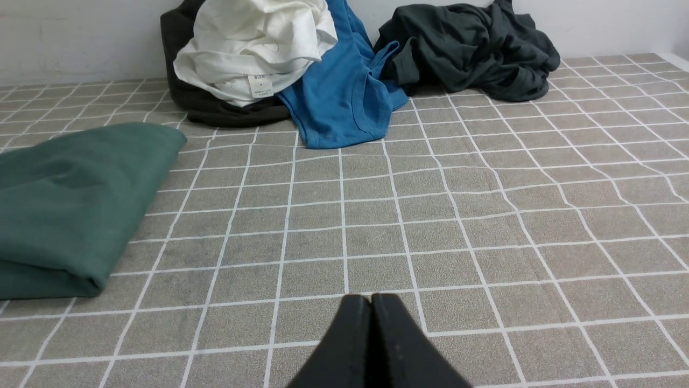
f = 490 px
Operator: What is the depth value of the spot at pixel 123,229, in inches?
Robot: 15.6 inches
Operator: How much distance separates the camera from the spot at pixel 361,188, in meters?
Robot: 0.475 meters
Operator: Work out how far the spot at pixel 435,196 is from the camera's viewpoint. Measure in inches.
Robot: 18.0 inches
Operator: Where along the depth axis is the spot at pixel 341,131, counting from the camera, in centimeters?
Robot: 57.8 centimeters
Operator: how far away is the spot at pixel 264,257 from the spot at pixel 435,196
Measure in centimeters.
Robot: 17.1 centimeters
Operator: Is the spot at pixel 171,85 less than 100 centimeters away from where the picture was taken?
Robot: yes
